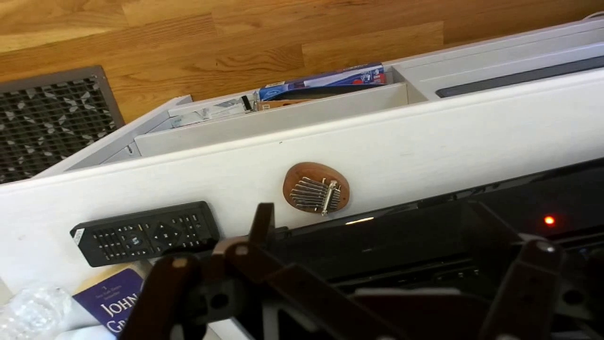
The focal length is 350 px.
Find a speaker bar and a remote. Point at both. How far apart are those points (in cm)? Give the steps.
Speaker bar: pixel (401, 246), depth ~ 31.8 cm
Remote: pixel (146, 231), depth ~ 38.3 cm
Gap across the image ~ 26.3 cm
Depth gap = 38.3 - 31.8 = 6.5 cm
Total distance = sqrt(gap across the image**2 + depth gap**2) = sqrt(26.3**2 + 6.5**2) = 27.1 cm
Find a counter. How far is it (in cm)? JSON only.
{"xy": [226, 175], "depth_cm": 37.4}
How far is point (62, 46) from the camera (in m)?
0.98
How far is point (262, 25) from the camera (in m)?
0.90
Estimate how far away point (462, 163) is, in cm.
34.6
